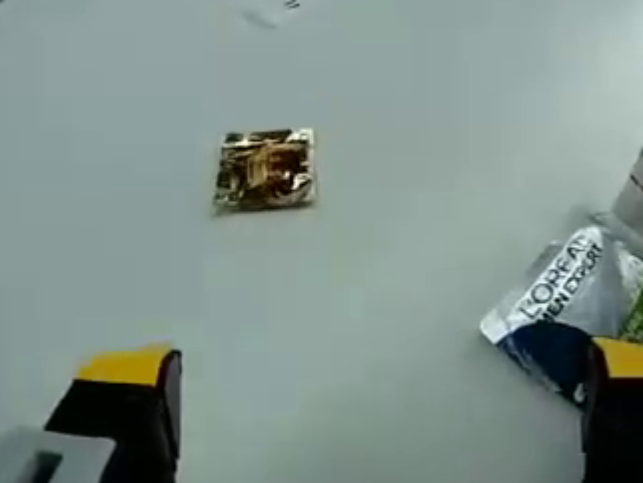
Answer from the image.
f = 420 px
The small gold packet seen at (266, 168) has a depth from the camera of 10.7 in.
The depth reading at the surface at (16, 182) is 11.6 in.
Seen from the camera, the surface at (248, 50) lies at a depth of 13.8 in.
